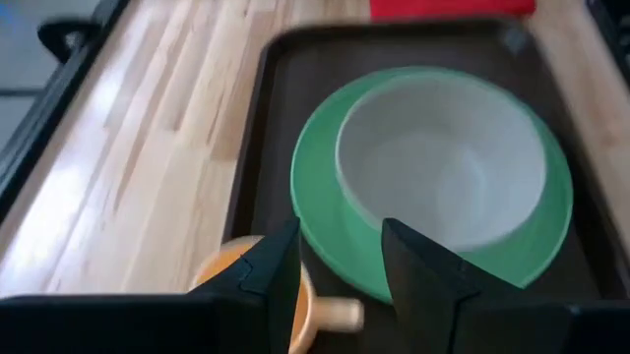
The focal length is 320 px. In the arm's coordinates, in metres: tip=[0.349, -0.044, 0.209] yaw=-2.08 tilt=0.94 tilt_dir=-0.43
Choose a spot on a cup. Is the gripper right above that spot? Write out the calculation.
Cup: pixel (329, 314)
Spot straight below the gripper: (353, 311)
Gap right in the image ≈ -0.016 m
Gap up in the image ≈ -0.002 m
Image right, in the arm's axes = (cos(yaw), sin(yaw)) = (cos(-2.08), sin(-2.08)) = (-0.487, -0.873)
Image up, in the arm's axes = (-sin(yaw), cos(yaw)) = (0.873, -0.487)
Move = gap right · image right + gap up · image up = -0.016 · (-0.487, -0.873) + (-0.002) · (0.873, -0.487) = (0.006, 0.015) m
Target = tip + move = (0.349, -0.044) + (0.006, 0.015) = (0.355, -0.029) m
Length of the move = √(0.006² + 0.015²) = 0.016 m
Lined up (within 0.02 m)? 0.016 < 0.02, so yes
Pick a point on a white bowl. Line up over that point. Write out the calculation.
White bowl: pixel (440, 152)
Spot straight below the gripper: (353, 311)
Gap right in the image ≈ 0.101 m
Gap up in the image ≈ 0.165 m
Image right, in the arm's axes = (cos(yaw), sin(yaw)) = (cos(-2.08), sin(-2.08)) = (-0.487, -0.873)
Image up, in the arm's axes = (-sin(yaw), cos(yaw)) = (0.873, -0.487)
Move = gap right · image right + gap up · image up = 0.101 · (-0.487, -0.873) + 0.165 · (0.873, -0.487) = (0.095, -0.169) m
Target = tip + move = (0.349, -0.044) + (0.095, -0.169) = (0.444, -0.213) m
Length of the move = √(0.095² + (-0.169)²) = 0.194 m
Lined up to begin with (within 0.02 m)? 0.194 ≥ 0.02, so no
